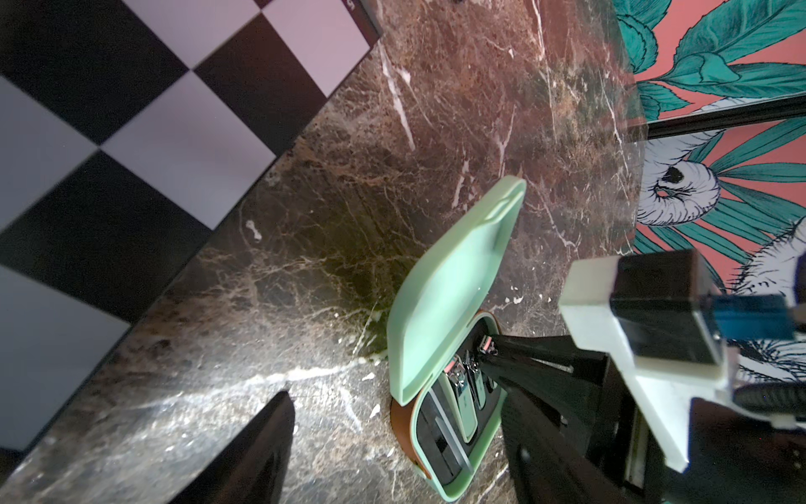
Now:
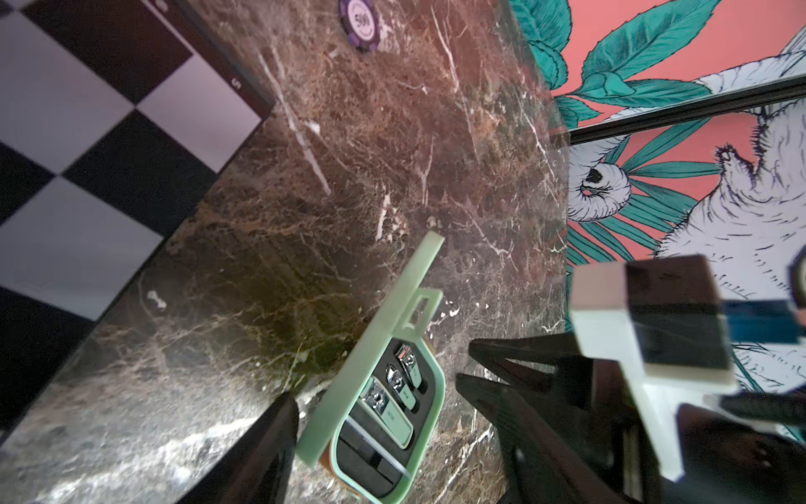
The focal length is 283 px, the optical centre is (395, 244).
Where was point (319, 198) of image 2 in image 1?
[404, 153]
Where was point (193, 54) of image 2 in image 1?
out of view
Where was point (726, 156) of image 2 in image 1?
out of view
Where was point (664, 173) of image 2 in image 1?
[766, 176]
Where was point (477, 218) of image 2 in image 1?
[549, 203]
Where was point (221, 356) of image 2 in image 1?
[304, 299]
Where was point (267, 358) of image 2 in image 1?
[345, 311]
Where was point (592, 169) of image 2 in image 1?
[671, 167]
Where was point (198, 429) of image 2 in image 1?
[280, 369]
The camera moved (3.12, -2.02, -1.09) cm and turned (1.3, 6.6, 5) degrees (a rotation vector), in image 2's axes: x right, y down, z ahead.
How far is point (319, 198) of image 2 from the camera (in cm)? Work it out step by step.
Match in image 1: (404, 153)
Lens distortion: small
Corrected for the turn = (404, 153) rotated by (-1.3, -6.6, -5) degrees = (364, 161)
Shift in x = 364 - 319 = 45 px
Pixels from centre = 364 - 395 = -31 px
Depth = (focal length * move right - pixels from centre * move ahead) / shift = (283 * 3.12 - (-31) * (-1.09)) / 45 = (882.96 - 33.79) / 45 = 849.17 / 45 = 18.9 cm
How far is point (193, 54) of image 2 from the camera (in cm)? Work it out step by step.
Match in image 1: out of view, so can't triangulate
Depth ~ 11.4 cm
